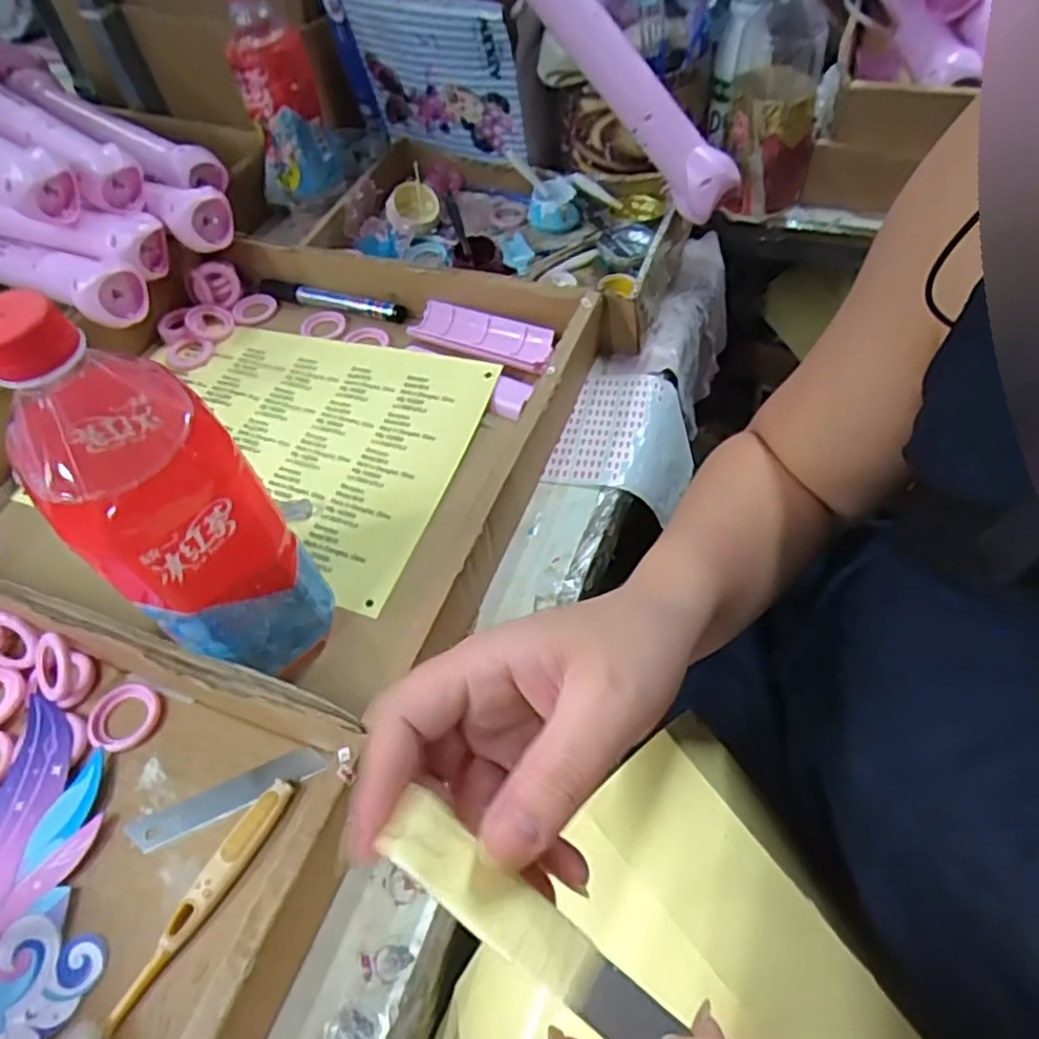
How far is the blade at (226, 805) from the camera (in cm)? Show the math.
Opposite edges: (130, 841), (324, 753)
Actual size ~ 10.8 cm
Size in pixels = sqrt((324 - 130)**2 + (841 - 753)**2) = 213 px
Focal length ~ 690 px
Depth = focal length * actual size / size in pixels = 690 * 10.8 / 213 = 35.0 cm
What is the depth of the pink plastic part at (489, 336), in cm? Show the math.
Opposite edges: (421, 317), (551, 354)
Actual size ~ 10.3 cm
Size in pixels = sqrt((551 - 421)**2 + (354 - 317)**2) = 135 px
Depth = focal length * actual size / size in pixels = 690 * 10.3 / 135 = 52.6 cm
